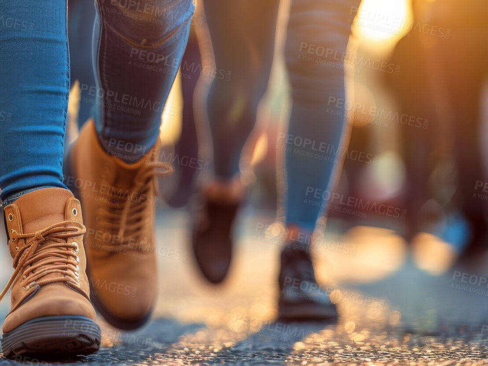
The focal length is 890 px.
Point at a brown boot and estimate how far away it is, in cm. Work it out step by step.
Position in the image: (117, 227)
Opposite edges: (91, 120), (131, 327)
Size in pixels = √((131 − 91)² + (327 − 120)²) = 211 px
Real size ≈ 23.0 cm
Depth = focal length × real size / size in pixels = 890 × 23.0 / 211 = 97.0 cm
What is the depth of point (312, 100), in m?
1.178
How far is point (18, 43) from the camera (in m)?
0.780
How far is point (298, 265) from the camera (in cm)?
111.5
